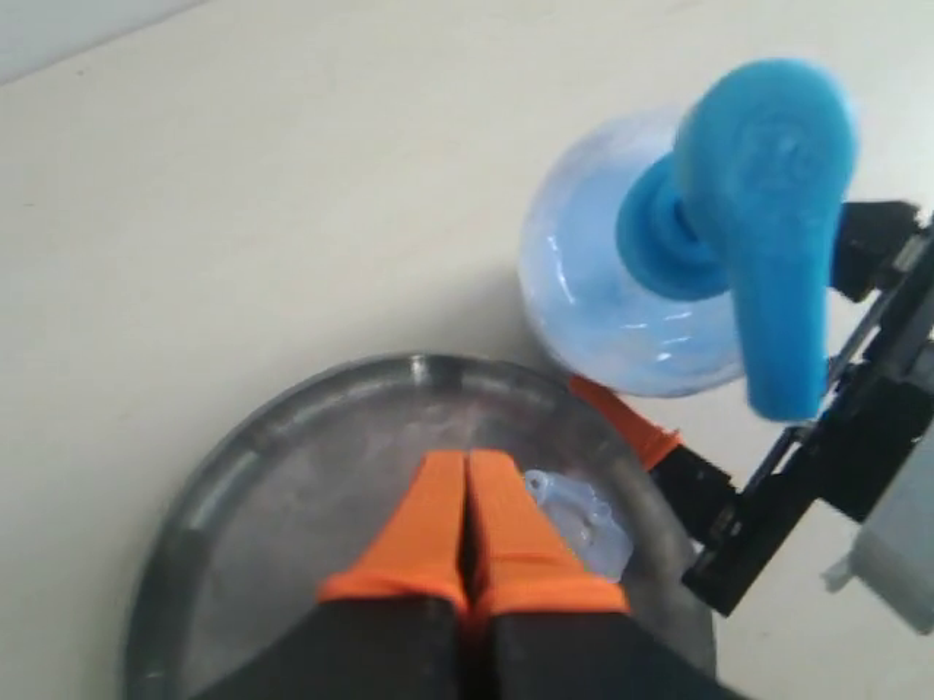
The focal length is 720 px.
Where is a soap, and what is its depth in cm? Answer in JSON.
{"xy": [584, 519], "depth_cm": 35.8}
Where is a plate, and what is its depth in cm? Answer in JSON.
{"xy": [291, 498], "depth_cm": 35.4}
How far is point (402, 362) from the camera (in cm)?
37.3
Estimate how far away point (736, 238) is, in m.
0.110
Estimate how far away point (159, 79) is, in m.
0.436
